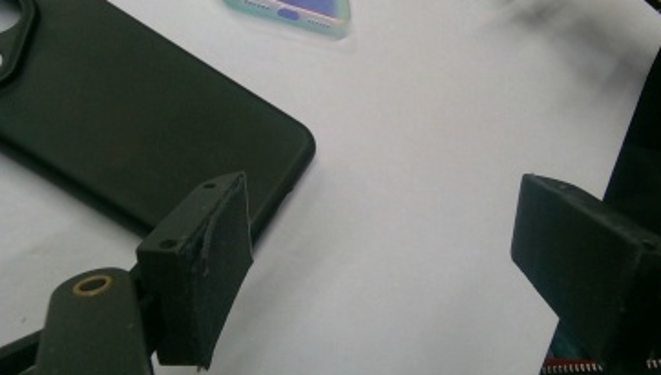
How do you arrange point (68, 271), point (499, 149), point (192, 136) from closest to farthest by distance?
point (68, 271), point (192, 136), point (499, 149)

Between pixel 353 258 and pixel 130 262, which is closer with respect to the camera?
pixel 130 262

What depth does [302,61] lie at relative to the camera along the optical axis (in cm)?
21.3

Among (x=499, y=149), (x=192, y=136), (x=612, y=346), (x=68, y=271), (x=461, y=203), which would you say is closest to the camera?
(x=612, y=346)

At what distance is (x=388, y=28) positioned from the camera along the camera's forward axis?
0.837 feet

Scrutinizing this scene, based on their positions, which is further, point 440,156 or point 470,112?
point 470,112

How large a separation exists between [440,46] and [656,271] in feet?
0.756

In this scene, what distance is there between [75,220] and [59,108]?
0.041 meters

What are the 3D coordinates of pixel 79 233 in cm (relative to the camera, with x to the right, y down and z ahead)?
(-8.4, 1.5, 13.4)

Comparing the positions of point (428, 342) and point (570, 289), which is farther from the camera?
point (428, 342)

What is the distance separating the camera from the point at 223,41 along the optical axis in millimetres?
201

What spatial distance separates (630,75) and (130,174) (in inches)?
16.24

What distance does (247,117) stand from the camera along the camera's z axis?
0.559ft

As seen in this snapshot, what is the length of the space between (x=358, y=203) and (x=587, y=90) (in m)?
0.245

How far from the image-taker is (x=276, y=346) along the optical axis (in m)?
0.138

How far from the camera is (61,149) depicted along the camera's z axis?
137 millimetres

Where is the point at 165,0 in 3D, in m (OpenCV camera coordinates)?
(-0.082, -0.093, 0.200)

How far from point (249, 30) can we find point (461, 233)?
0.151 metres

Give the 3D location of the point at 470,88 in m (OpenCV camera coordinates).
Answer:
(0.091, -0.064, 0.255)

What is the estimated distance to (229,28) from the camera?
0.206 meters

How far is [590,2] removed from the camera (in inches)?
15.65

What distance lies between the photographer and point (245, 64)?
0.198 m
